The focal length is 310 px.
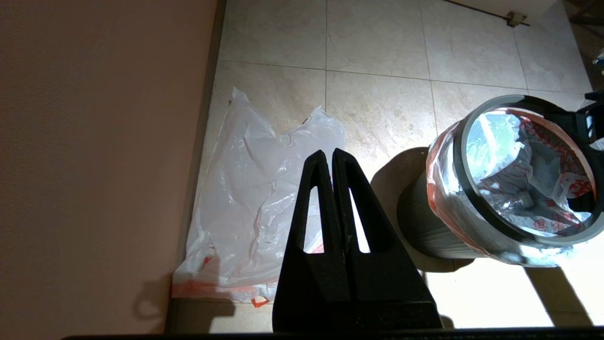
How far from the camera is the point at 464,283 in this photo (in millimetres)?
707

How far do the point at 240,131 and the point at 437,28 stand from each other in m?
0.771

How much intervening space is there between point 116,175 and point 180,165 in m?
0.229

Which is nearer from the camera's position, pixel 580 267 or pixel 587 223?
pixel 587 223

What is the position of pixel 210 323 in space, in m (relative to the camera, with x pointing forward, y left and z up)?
(0.624, 0.180, -0.299)

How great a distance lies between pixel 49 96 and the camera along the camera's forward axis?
22.4cm

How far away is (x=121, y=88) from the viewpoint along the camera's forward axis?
32.2 centimetres

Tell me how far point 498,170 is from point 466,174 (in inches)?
5.11

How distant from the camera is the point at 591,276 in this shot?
736mm

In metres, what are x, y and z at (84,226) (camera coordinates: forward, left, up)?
(0.278, 0.194, -0.046)

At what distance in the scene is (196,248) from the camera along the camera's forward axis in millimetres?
563

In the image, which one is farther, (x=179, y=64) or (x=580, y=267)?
(x=580, y=267)

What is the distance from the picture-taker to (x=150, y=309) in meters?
0.458

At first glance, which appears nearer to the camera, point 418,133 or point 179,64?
point 179,64

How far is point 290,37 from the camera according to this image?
2.890ft

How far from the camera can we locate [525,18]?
38.73 inches

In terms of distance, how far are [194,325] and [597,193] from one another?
735mm

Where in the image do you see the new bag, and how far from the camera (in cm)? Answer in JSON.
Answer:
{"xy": [254, 189], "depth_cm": 54.1}
